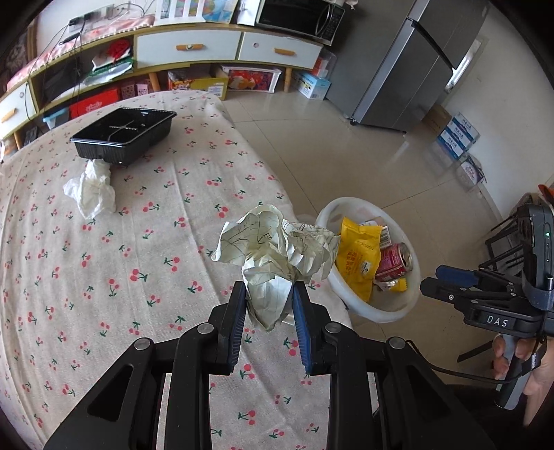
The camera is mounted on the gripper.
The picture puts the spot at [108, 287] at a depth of 14 cm.
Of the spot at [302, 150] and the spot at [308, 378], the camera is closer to the spot at [308, 378].
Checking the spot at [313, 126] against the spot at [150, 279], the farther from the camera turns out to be the spot at [313, 126].
